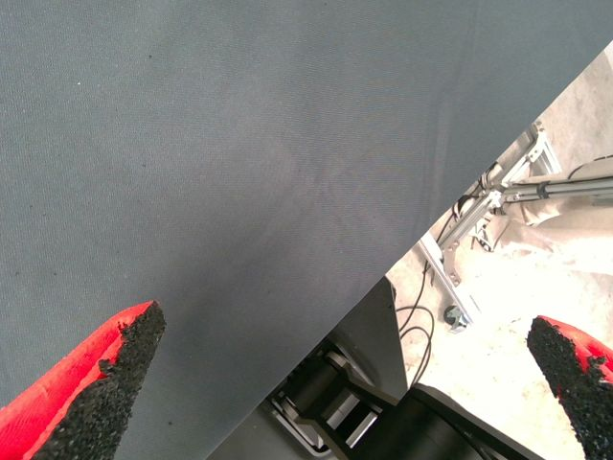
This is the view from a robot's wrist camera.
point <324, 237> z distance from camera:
21.0 centimetres.
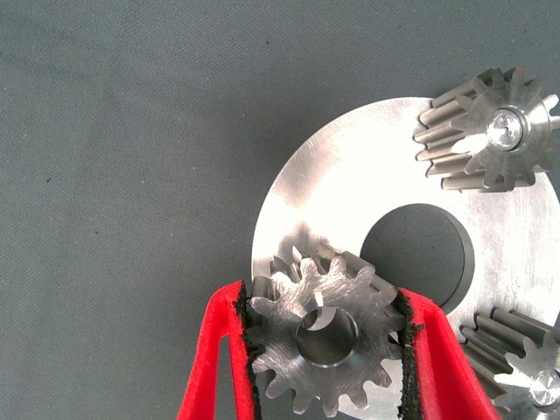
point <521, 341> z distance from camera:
12.2 centimetres.
